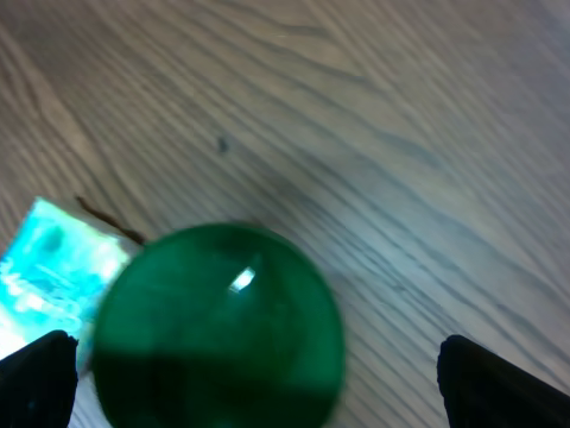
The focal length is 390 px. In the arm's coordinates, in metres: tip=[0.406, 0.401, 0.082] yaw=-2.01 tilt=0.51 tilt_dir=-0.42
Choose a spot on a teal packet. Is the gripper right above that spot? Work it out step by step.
Teal packet: pixel (64, 259)
Going straight down, the gripper lands at: (265, 351)
Gap right in the picture ≈ -0.084 m
Gap up in the picture ≈ 0.020 m
Picture right, in the arm's axes = (cos(yaw), sin(yaw)) = (cos(-2.01), sin(-2.01)) = (-0.425, -0.905)
Picture up, in the arm's axes = (-sin(yaw), cos(yaw)) = (0.905, -0.425)
Move = gap right × picture right + gap up × picture up = -0.084 × (-0.425, -0.905) + 0.020 × (0.905, -0.425) = (0.054, 0.068) m
Goal = tip + move = (0.406, 0.401) + (0.054, 0.068) = (0.460, 0.469) m
Length of the move = √(0.054² + 0.068²) = 0.087 m
Lined up (within 0.02 m)? 0.087 ≥ 0.02, so no
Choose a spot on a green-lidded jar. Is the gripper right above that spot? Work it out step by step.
Green-lidded jar: pixel (217, 352)
Going straight down, the gripper lands at: (265, 351)
Gap right in the picture ≈ -0.012 m
Gap up in the picture ≈ 0.000 m
Picture right, in the arm's axes = (cos(yaw), sin(yaw)) = (cos(-2.01), sin(-2.01)) = (-0.425, -0.905)
Picture up, in the arm's axes = (-sin(yaw), cos(yaw)) = (0.905, -0.425)
Move = gap right × picture right + gap up × picture up = -0.012 × (-0.425, -0.905) + 0.000 × (0.905, -0.425) = (0.005, 0.011) m
Goal = tip + move = (0.406, 0.401) + (0.005, 0.011) = (0.411, 0.412) m
Length of the move = √(0.005² + 0.011²) = 0.012 m
Lined up (within 0.02 m)? 0.012 < 0.02, so yes
